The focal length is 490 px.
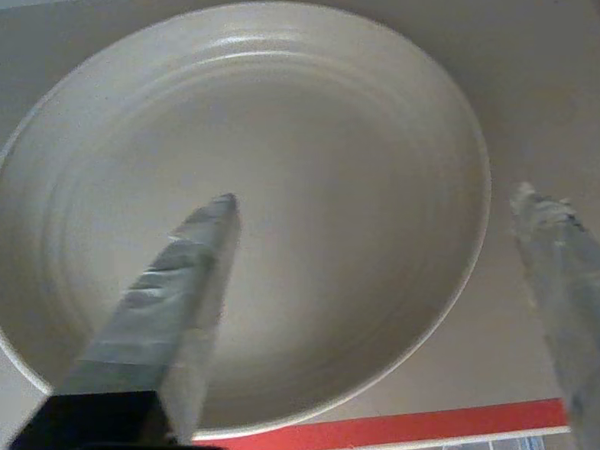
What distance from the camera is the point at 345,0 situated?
29.2 cm

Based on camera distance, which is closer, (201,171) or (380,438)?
(380,438)

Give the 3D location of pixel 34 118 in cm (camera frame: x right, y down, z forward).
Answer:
(-11.8, -4.8, 23.1)

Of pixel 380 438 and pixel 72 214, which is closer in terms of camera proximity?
pixel 380 438

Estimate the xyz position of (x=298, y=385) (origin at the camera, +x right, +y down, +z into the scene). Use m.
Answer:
(0.000, 0.060, 0.183)

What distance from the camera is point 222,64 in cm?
26.7

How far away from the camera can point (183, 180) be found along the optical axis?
9.54 inches

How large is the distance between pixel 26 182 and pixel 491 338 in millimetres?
208

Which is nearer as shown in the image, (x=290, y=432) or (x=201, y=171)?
(x=290, y=432)

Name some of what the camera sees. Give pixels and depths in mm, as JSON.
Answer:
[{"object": "dish", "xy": [298, 202], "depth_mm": 231}, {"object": "red-edged shelf", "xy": [431, 419], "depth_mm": 174}]

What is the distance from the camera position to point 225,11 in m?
0.26

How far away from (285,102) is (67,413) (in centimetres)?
20.8

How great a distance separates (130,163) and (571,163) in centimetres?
21.0

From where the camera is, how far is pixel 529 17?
26.4cm

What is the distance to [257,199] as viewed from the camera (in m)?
0.23

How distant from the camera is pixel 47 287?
21.0 centimetres

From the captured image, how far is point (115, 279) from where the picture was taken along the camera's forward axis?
0.22m

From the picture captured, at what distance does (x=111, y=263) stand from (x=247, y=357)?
0.07 meters
